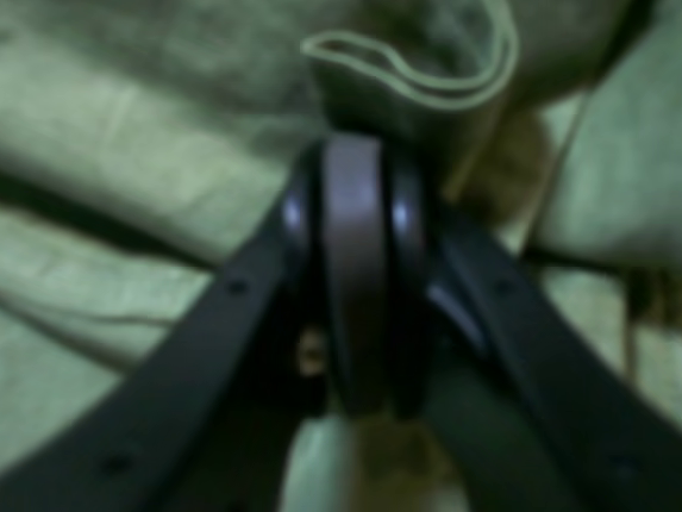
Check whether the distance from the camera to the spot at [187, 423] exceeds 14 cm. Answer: Nope
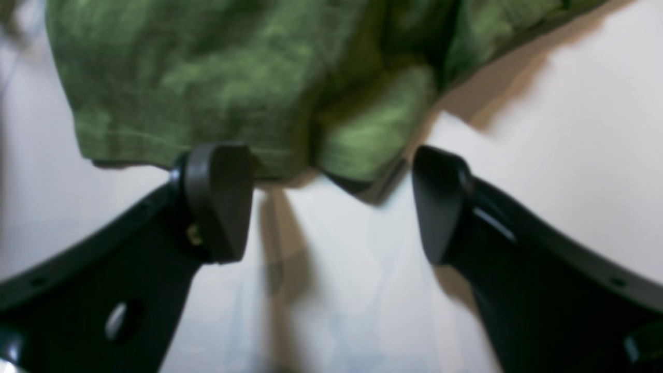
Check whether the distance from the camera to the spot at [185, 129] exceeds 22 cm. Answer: Nope
